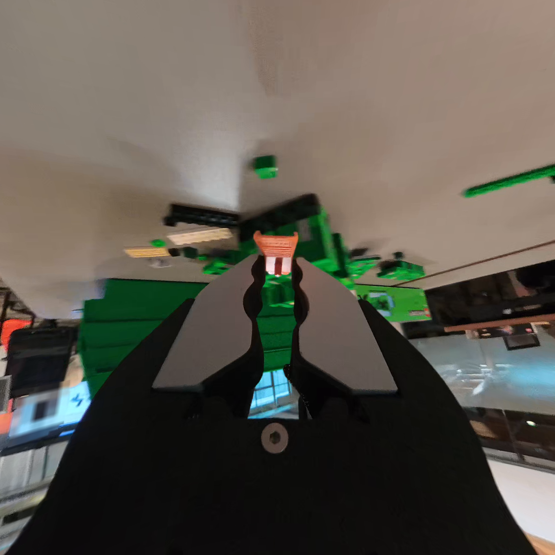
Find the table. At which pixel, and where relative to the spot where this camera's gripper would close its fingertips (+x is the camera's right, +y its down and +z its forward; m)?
[180, 105], offset (-0.040, -0.061, -0.048)

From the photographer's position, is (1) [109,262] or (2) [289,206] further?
(1) [109,262]

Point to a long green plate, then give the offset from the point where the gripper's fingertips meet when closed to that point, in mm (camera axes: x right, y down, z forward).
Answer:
(510, 180), offset (169, -61, 26)

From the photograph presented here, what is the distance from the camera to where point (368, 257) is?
26.7cm

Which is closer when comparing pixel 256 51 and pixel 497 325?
pixel 256 51

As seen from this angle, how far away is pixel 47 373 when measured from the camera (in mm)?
2262

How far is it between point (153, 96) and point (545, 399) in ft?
13.741

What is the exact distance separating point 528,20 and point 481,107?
0.034 m

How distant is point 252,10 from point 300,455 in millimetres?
121

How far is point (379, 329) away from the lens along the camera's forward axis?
0.081 meters

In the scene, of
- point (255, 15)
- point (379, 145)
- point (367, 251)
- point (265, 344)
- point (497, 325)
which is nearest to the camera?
point (255, 15)

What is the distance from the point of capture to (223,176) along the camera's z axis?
0.446 ft

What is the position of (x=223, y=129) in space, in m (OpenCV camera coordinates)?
(-0.025, -0.069, 0.108)

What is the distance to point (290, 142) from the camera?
0.119m

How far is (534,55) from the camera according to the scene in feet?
0.306

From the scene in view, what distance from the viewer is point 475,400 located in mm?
3064

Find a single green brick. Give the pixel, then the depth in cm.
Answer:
(264, 166), 12.3 cm

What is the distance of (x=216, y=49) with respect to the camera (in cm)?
8.0

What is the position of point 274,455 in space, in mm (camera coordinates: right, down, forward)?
(-1, 36, 47)

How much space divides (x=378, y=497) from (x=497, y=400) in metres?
4.223
